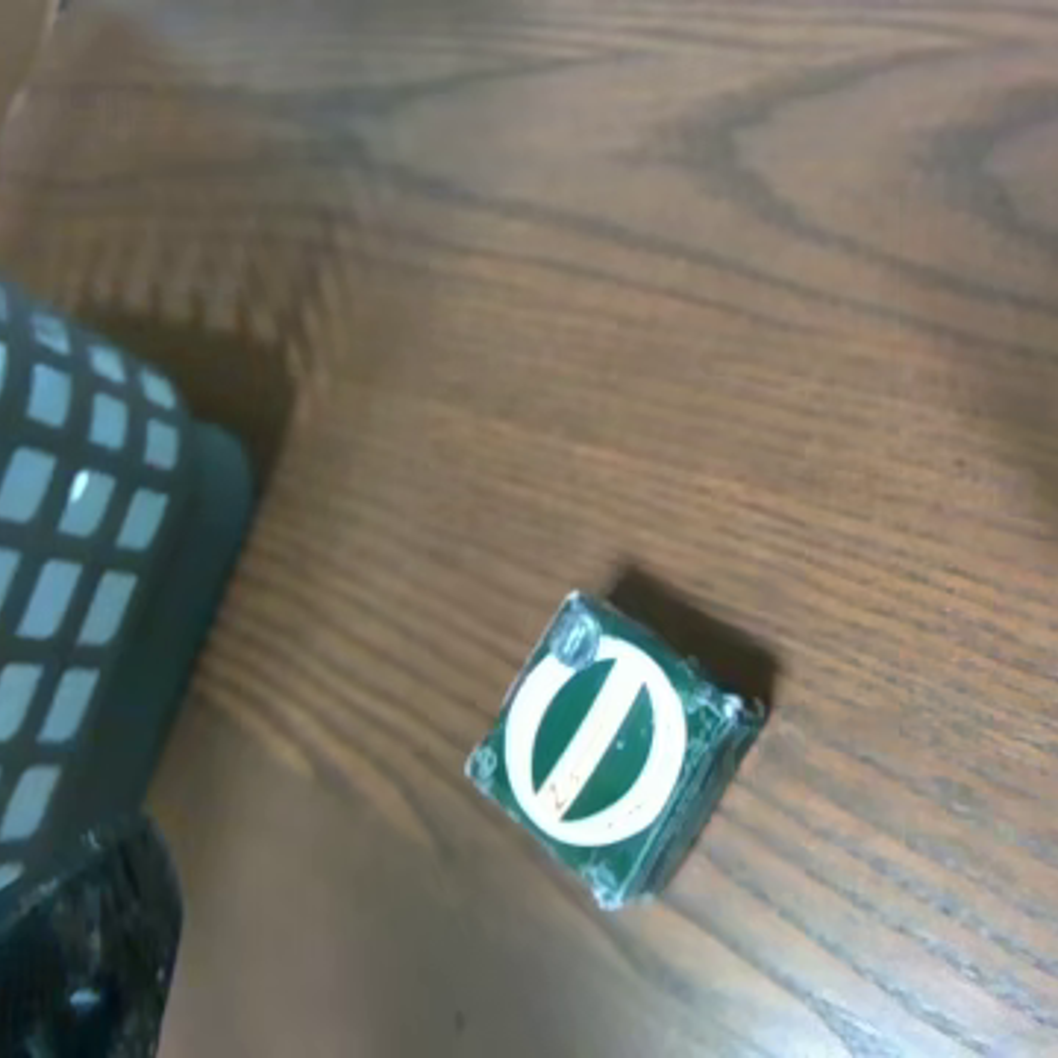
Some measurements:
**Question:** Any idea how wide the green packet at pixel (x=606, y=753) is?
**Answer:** 0.065 m

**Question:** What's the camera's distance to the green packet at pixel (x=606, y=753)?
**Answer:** 0.258 m

